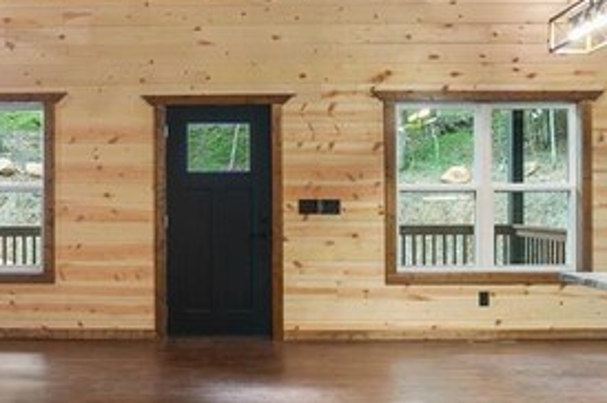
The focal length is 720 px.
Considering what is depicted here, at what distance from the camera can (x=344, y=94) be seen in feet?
20.7

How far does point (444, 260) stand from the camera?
22.6 ft

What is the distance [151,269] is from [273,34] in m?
2.31

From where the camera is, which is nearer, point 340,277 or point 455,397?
point 455,397

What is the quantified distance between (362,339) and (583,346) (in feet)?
5.97

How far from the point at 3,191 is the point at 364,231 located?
127 inches

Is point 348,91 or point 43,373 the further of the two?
point 348,91

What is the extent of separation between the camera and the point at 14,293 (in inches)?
239

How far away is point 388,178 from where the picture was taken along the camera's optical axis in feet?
20.8

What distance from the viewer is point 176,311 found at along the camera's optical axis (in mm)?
6427

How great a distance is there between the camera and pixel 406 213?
6723 mm

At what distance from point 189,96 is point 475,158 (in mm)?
2577

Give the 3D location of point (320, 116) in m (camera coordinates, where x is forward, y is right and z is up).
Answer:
(6.30, 0.12, 0.74)

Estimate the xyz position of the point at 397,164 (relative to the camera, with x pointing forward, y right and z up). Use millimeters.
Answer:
(6412, 790, 319)

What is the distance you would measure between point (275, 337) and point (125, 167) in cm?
198

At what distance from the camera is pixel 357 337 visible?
6320 millimetres

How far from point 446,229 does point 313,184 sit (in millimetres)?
1430

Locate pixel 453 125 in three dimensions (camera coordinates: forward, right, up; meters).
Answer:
(6.64, 1.30, 0.68)

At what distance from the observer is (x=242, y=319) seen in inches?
256

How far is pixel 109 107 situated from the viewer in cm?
611

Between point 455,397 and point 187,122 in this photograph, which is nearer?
point 455,397
